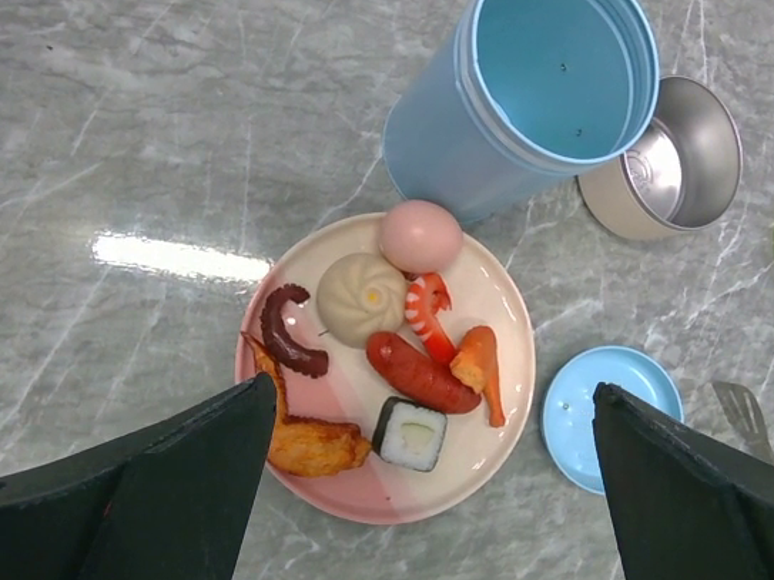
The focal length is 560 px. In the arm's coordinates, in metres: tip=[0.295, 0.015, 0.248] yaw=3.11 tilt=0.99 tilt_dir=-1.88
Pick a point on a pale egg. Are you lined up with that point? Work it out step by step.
Pale egg: pixel (419, 232)
Where the gripper would land if lowered vertically: (312, 370)
Gap right in the picture ≈ 0.058 m
Gap up in the picture ≈ 0.087 m
Picture right, in the arm's axes = (cos(yaw), sin(yaw)) = (cos(3.11), sin(3.11)) = (-1.000, 0.032)
Picture up, in the arm's axes = (-sin(yaw), cos(yaw)) = (-0.032, -1.000)
Move = gap right × picture right + gap up × picture up = 0.058 × (-1.000, 0.032) + 0.087 × (-0.032, -1.000) = (-0.061, -0.085) m
New position = tip + move = (0.295, 0.015) + (-0.061, -0.085) = (0.234, -0.070) m
Length of the move = √((-0.061)² + (-0.085)²) = 0.105 m
Lined up (within 0.02 m)? 0.105 ≥ 0.02, so no
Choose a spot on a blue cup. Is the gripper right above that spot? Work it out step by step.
Blue cup: pixel (539, 90)
Where the gripper would land if lowered vertically: (312, 370)
Gap right in the picture ≈ 0.139 m
Gap up in the picture ≈ 0.191 m
Picture right, in the arm's axes = (cos(yaw), sin(yaw)) = (cos(3.11), sin(3.11)) = (-1.000, 0.032)
Picture up, in the arm's axes = (-sin(yaw), cos(yaw)) = (-0.032, -1.000)
Move = gap right × picture right + gap up × picture up = 0.139 × (-1.000, 0.032) + 0.191 × (-0.032, -1.000) = (-0.145, -0.187) m
New position = tip + move = (0.295, 0.015) + (-0.145, -0.187) = (0.150, -0.172) m
Length of the move = √((-0.145)² + (-0.187)²) = 0.237 m
Lined up (within 0.02 m)? 0.237 ≥ 0.02, so no
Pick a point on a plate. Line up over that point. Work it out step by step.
Plate: pixel (375, 493)
Where the gripper would land if lowered vertically: (312, 370)
Gap right in the picture ≈ 0.046 m
Gap up in the picture ≈ -0.084 m
Picture right, in the arm's axes = (cos(yaw), sin(yaw)) = (cos(3.11), sin(3.11)) = (-1.000, 0.032)
Picture up, in the arm's axes = (-sin(yaw), cos(yaw)) = (-0.032, -1.000)
Move = gap right × picture right + gap up × picture up = 0.046 × (-1.000, 0.032) + (-0.084) × (-0.032, -1.000) = (-0.043, 0.085) m
New position = tip + move = (0.295, 0.015) + (-0.043, 0.085) = (0.252, 0.100) m
Length of the move = √((-0.043)² + 0.085²) = 0.095 m
Already lined up (within 0.02 m)? 0.095 ≥ 0.02, so no
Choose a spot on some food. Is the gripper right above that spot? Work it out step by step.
Food: pixel (362, 290)
Where the gripper would land if lowered vertically: (312, 370)
Gap right in the picture ≈ 0.024 m
Gap up in the picture ≈ 0.050 m
Picture right, in the arm's axes = (cos(yaw), sin(yaw)) = (cos(3.11), sin(3.11)) = (-1.000, 0.032)
Picture up, in the arm's axes = (-sin(yaw), cos(yaw)) = (-0.032, -1.000)
Move = gap right × picture right + gap up × picture up = 0.024 × (-1.000, 0.032) + 0.050 × (-0.032, -1.000) = (-0.026, -0.049) m
New position = tip + move = (0.295, 0.015) + (-0.026, -0.049) = (0.269, -0.034) m
Length of the move = √((-0.026)² + (-0.049)²) = 0.055 m
Lined up (within 0.02 m)? 0.055 ≥ 0.02, so no
